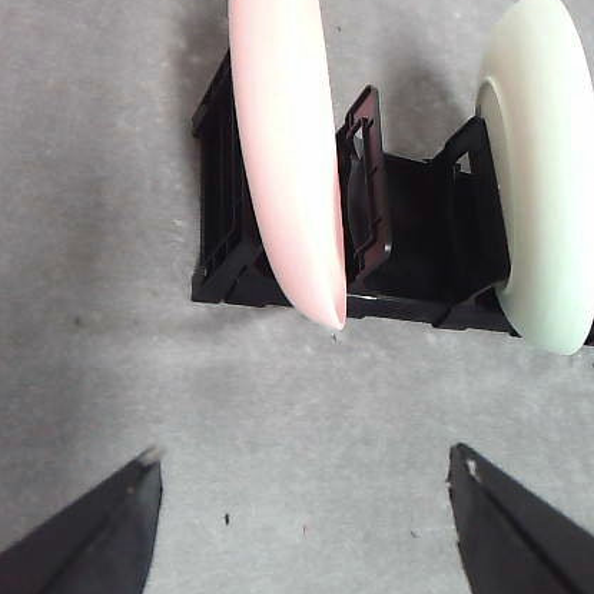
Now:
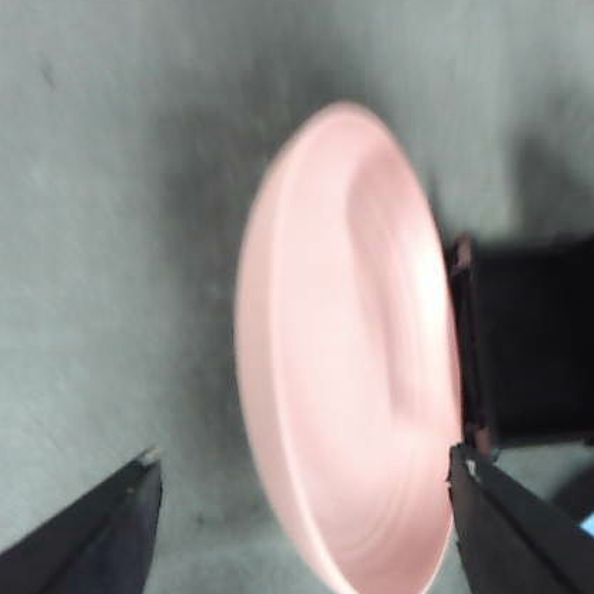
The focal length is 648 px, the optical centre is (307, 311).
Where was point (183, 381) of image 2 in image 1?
[80, 190]
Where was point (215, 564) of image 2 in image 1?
[87, 368]
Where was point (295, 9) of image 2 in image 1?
out of view
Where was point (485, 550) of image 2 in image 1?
on the gripper
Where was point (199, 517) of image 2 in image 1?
[77, 318]
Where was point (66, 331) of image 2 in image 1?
out of view
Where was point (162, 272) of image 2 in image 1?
[73, 93]
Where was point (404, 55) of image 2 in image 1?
hidden
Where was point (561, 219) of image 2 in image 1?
[417, 155]
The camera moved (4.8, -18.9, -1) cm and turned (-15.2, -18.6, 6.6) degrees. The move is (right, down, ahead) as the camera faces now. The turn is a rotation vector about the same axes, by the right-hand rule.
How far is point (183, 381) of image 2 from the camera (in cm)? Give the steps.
Same point in image 1: (80, 190)
Lens distortion: small
With the camera's turn undone = (80, 190) rotated by (15.2, 18.6, -6.6) degrees = (268, 28)
Shift in y = 28 − 381 = -353 px
Pixels from centre = 28 − 311 = -283 px
Depth = (focal length × move down − pixels from centre × move ahead) ÷ shift = (648 × (-18.9) − (-283) × (-1)) ÷ (-353) = (-12247.2 − 283) ÷ (-353) = -12530.2 ÷ (-353) = 35.5 cm
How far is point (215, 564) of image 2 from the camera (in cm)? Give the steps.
Same point in image 1: (87, 368)
Lens distortion: small
With the camera's turn undone = (87, 368) rotated by (15.2, 18.6, -6.6) degrees = (303, 207)
Shift in y = 207 − 564 = -357 px
Pixels from centre = 207 − 311 = -104 px
Depth = (focal length × move down − pixels from centre × move ahead) ÷ shift = (648 × (-18.9) − (-104) × (-1)) ÷ (-357) = (-12247.2 − 104) ÷ (-357) = -12351.2 ÷ (-357) = 34.6 cm
